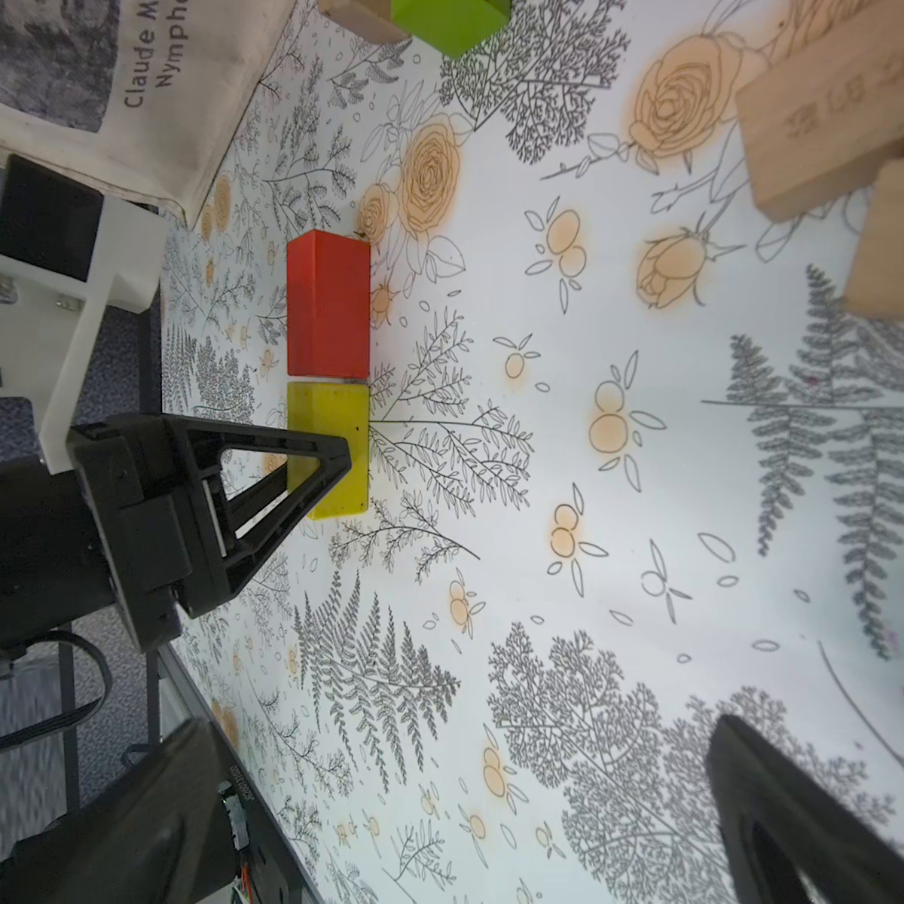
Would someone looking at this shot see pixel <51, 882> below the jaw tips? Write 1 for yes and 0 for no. 1
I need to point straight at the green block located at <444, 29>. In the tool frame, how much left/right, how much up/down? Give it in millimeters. left 5 millimeters, up 133 millimeters
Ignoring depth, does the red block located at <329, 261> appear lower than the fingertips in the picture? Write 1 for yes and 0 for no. 0
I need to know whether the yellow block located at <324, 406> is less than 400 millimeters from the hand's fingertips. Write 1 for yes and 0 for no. 1
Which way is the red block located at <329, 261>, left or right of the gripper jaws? left
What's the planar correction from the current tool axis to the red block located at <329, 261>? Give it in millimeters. left 58 millimeters, up 59 millimeters
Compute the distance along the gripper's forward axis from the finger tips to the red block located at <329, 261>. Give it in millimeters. 178 millimeters
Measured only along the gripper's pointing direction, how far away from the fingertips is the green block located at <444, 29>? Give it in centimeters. 15.9 centimeters
